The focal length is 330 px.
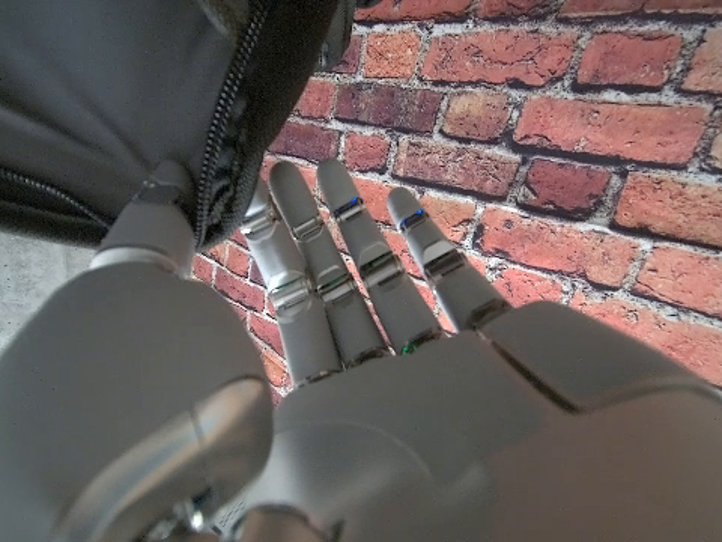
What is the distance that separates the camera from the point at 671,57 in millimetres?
408

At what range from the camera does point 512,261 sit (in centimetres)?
49.5

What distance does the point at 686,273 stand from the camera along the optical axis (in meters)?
0.415

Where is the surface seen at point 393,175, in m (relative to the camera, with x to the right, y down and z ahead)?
(0.050, -0.143, 0.562)

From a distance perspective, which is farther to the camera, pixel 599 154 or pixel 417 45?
pixel 417 45

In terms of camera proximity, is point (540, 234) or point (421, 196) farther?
point (421, 196)

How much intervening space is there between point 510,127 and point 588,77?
3.56 inches

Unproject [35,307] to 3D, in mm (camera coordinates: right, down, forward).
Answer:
(-840, 87, 780)

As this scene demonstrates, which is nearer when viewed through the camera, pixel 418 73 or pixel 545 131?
pixel 545 131

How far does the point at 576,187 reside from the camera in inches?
17.97

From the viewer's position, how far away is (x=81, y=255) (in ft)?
2.807

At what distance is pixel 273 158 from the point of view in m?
0.679

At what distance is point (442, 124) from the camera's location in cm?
51.8

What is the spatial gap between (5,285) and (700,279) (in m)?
1.256

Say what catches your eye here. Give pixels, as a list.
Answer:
- bag [48,104]

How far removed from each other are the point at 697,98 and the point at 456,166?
9.75 inches

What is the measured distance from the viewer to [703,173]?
15.98 inches

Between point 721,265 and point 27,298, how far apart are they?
4.196 feet
